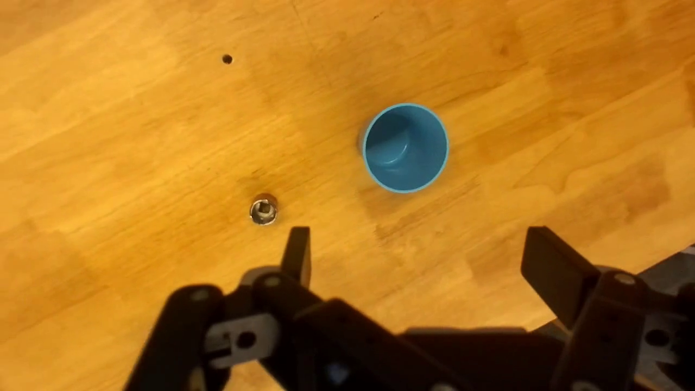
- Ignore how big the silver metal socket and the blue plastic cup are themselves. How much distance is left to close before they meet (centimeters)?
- 9.6 centimeters
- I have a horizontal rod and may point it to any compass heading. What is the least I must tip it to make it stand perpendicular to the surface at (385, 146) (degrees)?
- 87 deg
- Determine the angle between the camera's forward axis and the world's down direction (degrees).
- 15 deg
